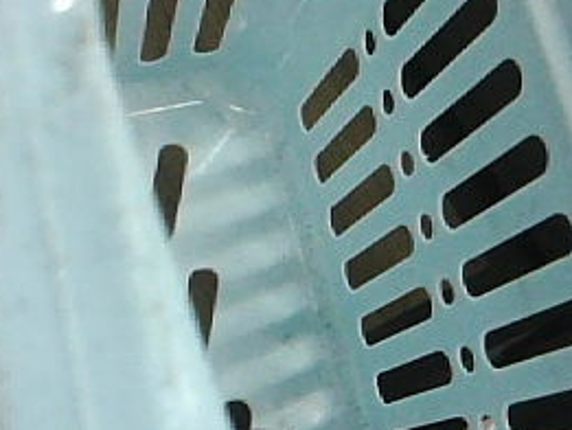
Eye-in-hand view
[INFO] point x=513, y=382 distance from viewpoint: 0.25 m
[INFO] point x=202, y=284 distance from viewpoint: 0.35 m
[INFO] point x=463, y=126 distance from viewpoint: 0.28 m
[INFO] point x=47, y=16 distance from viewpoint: 0.08 m
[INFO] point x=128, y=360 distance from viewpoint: 0.07 m
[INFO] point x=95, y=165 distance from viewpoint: 0.08 m
